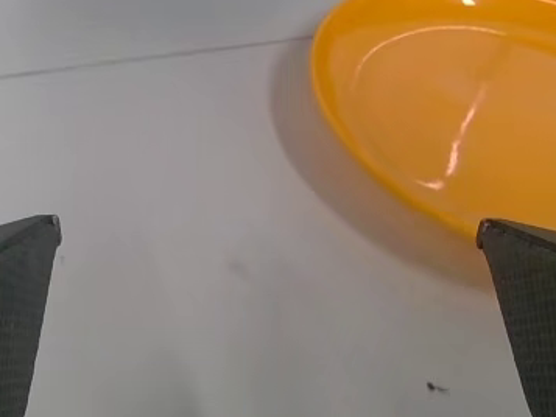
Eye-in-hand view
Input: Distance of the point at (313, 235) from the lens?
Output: The depth is 0.224 metres.
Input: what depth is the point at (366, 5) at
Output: About 0.310 metres.
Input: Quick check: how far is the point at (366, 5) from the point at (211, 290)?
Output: Just about 0.182 metres.
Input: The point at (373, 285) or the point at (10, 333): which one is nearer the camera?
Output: That's the point at (10, 333).
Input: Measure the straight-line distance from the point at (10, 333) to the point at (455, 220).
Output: 0.165 metres
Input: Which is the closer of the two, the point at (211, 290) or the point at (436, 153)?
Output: The point at (211, 290) is closest.
